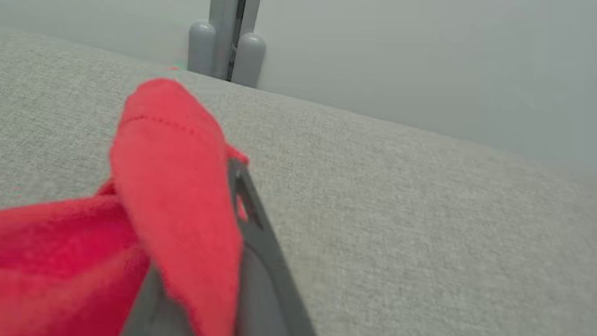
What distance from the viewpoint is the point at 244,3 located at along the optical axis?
19.27 inches

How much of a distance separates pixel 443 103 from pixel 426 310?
0.429m

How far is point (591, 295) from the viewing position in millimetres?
223

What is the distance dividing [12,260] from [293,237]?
4.73 inches

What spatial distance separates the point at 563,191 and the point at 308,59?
1.110ft

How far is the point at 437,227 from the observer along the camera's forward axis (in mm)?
223

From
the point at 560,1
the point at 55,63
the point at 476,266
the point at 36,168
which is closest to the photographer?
the point at 36,168

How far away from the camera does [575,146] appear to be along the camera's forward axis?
59.2cm

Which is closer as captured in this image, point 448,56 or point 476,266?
point 476,266

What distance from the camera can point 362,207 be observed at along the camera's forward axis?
8.56 inches

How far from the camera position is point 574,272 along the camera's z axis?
23.1 centimetres

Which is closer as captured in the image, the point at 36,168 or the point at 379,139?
the point at 36,168

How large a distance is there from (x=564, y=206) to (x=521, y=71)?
0.304 m

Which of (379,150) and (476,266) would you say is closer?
(476,266)

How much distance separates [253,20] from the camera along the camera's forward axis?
0.498 metres

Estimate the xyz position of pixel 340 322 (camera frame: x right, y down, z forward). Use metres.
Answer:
(0.017, 0.064, 0.169)

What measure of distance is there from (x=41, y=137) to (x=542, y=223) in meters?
0.287

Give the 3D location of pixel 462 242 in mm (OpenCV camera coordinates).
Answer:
(84, 39, 221)

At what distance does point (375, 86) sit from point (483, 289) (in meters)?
0.391

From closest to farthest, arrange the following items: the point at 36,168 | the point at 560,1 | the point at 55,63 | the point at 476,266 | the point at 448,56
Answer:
the point at 36,168 < the point at 476,266 < the point at 55,63 < the point at 560,1 < the point at 448,56

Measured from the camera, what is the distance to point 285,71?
1.811 feet

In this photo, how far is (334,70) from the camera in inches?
21.33

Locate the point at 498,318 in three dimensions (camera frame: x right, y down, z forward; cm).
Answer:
(8.9, 6.8, 19.5)
